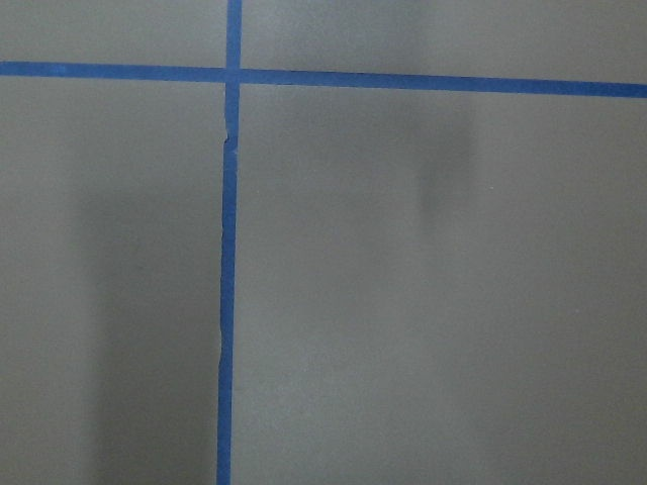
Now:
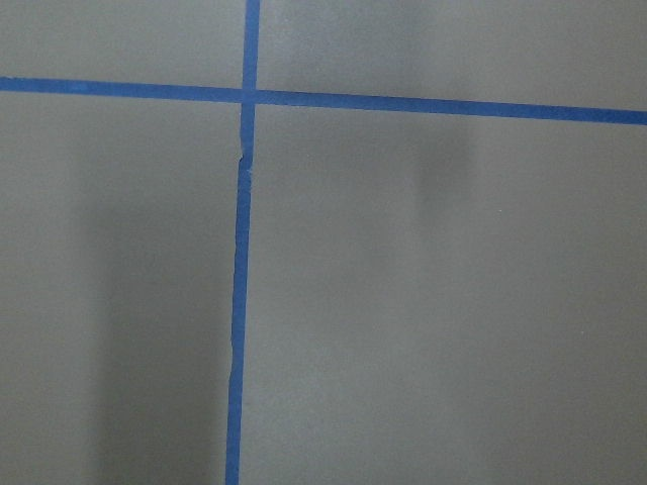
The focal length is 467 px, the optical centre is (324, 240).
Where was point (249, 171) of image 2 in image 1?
[234, 152]
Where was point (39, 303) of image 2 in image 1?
[26, 290]
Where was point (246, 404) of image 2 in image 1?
[236, 390]
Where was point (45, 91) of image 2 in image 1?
[26, 74]
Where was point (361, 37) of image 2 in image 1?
[347, 12]
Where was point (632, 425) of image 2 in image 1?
[631, 407]
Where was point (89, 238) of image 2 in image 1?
[74, 224]
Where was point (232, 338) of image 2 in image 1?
[220, 323]
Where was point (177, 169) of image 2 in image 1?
[161, 151]
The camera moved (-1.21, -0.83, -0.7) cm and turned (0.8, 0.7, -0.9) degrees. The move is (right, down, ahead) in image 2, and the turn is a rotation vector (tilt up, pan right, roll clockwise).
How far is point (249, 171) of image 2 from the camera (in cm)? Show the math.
In image 1: (234, 152)
Lens distortion: small
Corrected for the turn = (234, 152) rotated by (-0.8, -0.7, 0.9) degrees = (230, 157)
Parallax in x = 230 - 249 = -19 px
Pixels from centre = 230 - 324 = -94 px
Depth = (focal length * move right - pixels from centre * move ahead) / parallax = (467 * (-1.21) - (-94) * (-0.7)) / (-19) = (-565.07 - 65.8) / (-19) = -630.87 / (-19) = 33.2 cm
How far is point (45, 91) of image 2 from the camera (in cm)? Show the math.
In image 1: (26, 74)
Lens distortion: small
Corrected for the turn = (26, 74) rotated by (-0.8, -0.7, 0.9) degrees = (22, 75)
Parallax in x = 22 - 45 = -23 px
Pixels from centre = 22 - 324 = -302 px
Depth = (focal length * move right - pixels from centre * move ahead) / parallax = (467 * (-1.21) - (-302) * (-0.7)) / (-23) = (-565.07 - 211.4) / (-23) = -776.47 / (-23) = 33.8 cm
